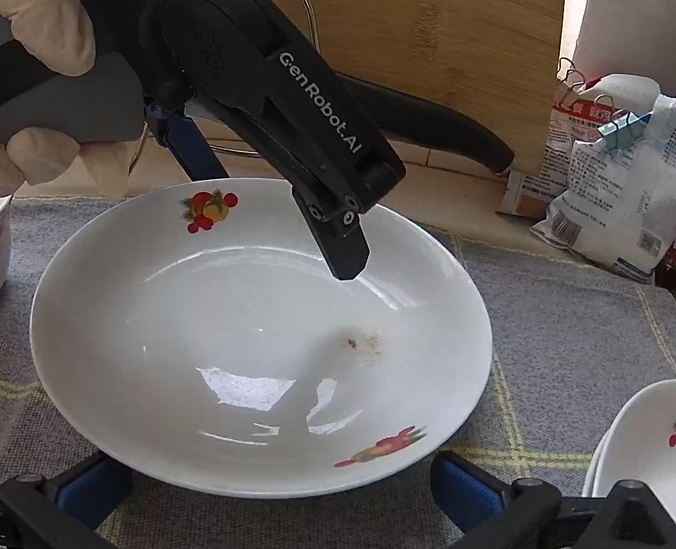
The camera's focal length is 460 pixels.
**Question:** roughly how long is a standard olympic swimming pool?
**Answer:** an olympic swimming pool is about 50 metres long.

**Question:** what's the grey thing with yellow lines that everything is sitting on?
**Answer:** a checked cloth

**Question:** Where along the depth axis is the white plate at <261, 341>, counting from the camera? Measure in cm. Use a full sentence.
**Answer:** From the viewpoint of this photo, the white plate at <261, 341> is 19.2 cm away.

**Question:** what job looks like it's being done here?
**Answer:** probably cleaning or handling dishes

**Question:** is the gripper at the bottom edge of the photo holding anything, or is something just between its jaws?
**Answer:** a white dish is between its jaws, not clearly gripped

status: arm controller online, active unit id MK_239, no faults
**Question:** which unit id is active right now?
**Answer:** MK_239

